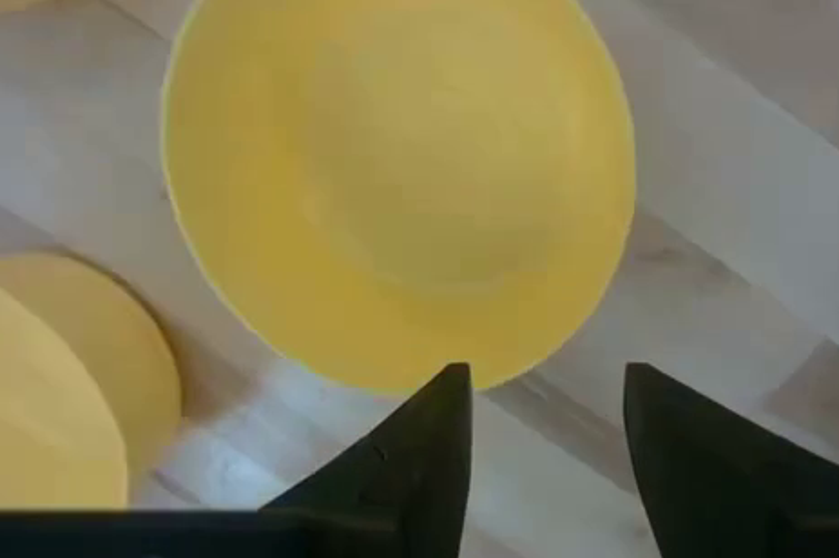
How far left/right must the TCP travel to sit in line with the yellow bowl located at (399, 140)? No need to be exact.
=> 4 centimeters to the left.
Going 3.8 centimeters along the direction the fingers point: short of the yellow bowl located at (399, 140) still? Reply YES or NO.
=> YES.
